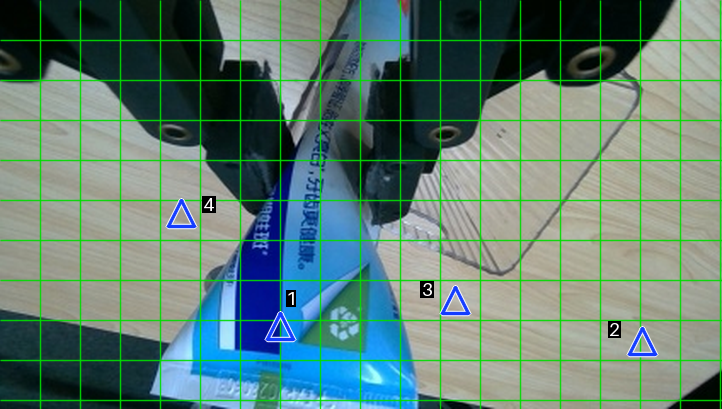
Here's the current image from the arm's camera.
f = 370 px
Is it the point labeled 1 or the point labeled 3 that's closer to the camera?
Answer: the point labeled 1
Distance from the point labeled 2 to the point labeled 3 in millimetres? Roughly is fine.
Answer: 229 mm
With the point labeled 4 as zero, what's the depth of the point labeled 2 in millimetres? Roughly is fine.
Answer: 128 mm
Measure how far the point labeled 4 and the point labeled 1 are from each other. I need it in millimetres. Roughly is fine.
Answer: 229 mm
